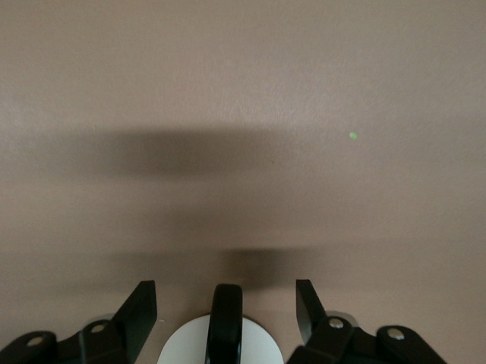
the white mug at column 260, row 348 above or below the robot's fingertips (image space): below
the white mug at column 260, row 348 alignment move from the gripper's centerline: right 0.022 m and down 0.058 m
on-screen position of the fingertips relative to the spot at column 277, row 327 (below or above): above
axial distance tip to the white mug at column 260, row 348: 0.030 m
